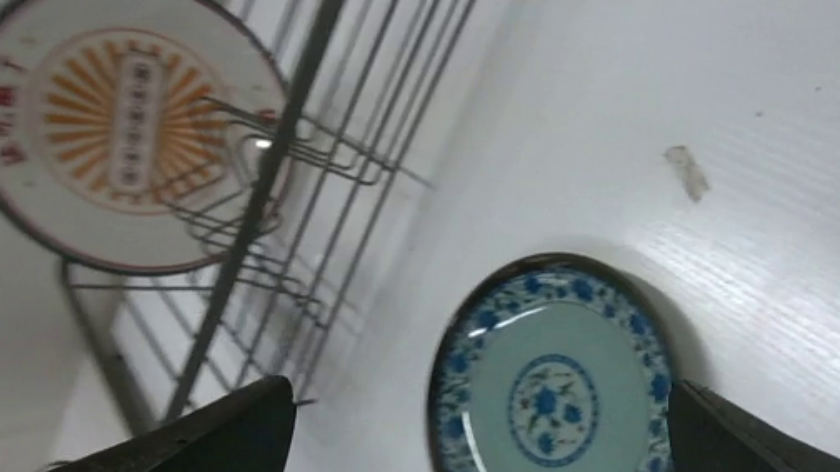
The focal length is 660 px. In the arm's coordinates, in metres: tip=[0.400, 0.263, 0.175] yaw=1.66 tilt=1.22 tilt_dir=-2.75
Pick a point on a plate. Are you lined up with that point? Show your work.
Plate: pixel (549, 387)
Going straight down, the gripper lands at: (731, 425)
Error right in the image ~ -0.087 m
Error up in the image ~ 0.022 m
Image right, in the arm's axes = (cos(yaw), sin(yaw)) = (cos(1.66), sin(1.66)) = (-0.089, 0.996)
Image up, in the arm's axes = (-sin(yaw), cos(yaw)) = (-0.996, -0.089)
Move = error right * image right + error up * image up = -0.087 * (-0.089, 0.996) + 0.022 * (-0.996, -0.089) = (-0.014, -0.089) m
New position = tip + move = (0.400, 0.263) + (-0.014, -0.089) = (0.386, 0.174) m
Length of the move = sqrt((-0.014)**2 + (-0.089)**2) = 0.090 m
Lined up (within 0.02 m)? 0.090 >= 0.02, so no
